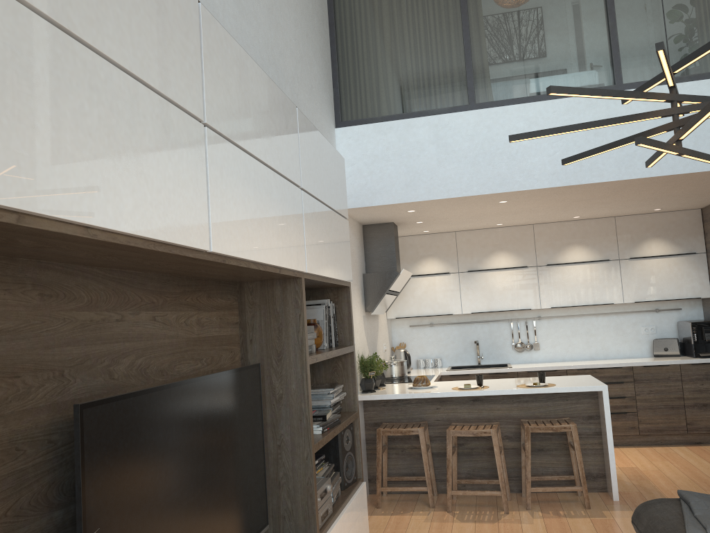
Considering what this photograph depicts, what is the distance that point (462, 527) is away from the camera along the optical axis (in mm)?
4236

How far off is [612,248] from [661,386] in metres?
1.51

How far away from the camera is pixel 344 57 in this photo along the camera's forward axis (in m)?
5.32

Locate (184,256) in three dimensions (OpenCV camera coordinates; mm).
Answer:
(-474, -28, 1706)

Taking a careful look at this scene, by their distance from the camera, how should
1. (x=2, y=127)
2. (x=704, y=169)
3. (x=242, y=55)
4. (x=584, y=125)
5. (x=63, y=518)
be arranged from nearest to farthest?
(x=2, y=127) < (x=63, y=518) < (x=242, y=55) < (x=584, y=125) < (x=704, y=169)

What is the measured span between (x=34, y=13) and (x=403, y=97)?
4263mm

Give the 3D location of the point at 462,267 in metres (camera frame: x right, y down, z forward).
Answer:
(1.23, 0.01, 6.99)

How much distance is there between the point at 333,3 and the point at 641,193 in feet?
10.3

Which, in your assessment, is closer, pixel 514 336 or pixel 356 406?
pixel 356 406

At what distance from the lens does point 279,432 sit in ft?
9.02

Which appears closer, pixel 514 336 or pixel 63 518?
pixel 63 518

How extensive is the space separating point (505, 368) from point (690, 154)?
4537 mm

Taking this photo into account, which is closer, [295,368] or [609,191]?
[295,368]

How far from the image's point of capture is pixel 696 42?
15.5 feet

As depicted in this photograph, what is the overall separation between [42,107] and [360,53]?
176 inches

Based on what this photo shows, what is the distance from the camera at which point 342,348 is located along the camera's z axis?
11.3 feet

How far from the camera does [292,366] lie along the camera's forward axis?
9.06ft

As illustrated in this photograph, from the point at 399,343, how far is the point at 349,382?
12.2 ft

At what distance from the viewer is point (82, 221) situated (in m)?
1.24

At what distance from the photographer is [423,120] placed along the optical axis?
509 cm

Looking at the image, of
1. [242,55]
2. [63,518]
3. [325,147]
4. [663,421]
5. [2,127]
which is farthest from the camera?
[663,421]

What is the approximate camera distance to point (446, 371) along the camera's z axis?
6668 millimetres

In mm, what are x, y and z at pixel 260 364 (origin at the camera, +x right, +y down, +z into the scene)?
(-430, 442, 2792)
